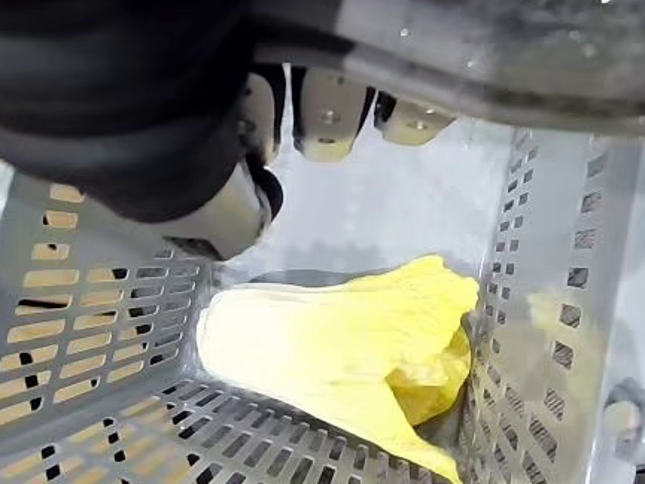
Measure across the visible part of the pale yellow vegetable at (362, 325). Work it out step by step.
True span ≈ 11.0 cm
Edges: (321, 418), (386, 273)
Span in the image = √((386 - 321)² + (418 - 273)²) = 159 px
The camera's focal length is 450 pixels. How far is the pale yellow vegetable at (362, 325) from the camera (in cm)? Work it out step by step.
Depth = focal length · true span / span in the image = 450 · 11.0 / 159 = 31.1 cm
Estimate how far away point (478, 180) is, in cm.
33.7
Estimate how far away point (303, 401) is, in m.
0.317
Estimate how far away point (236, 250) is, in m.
0.115
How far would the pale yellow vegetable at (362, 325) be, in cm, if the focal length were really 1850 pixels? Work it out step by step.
Depth = focal length · true span / span in the image = 1850 · 11.0 / 159 = 128.0 cm
